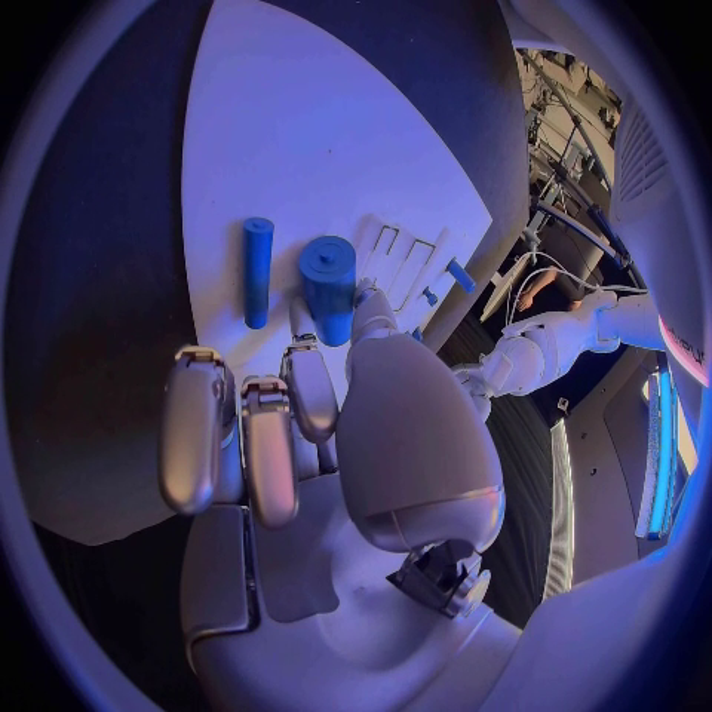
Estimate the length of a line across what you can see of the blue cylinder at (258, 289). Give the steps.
True span ~ 5.0 cm
Edges: (258, 218), (258, 328)
Span in the image = 328 - 218 = 110 px
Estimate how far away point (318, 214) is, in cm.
10.2
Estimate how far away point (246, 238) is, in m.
0.076
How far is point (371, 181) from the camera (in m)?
0.106
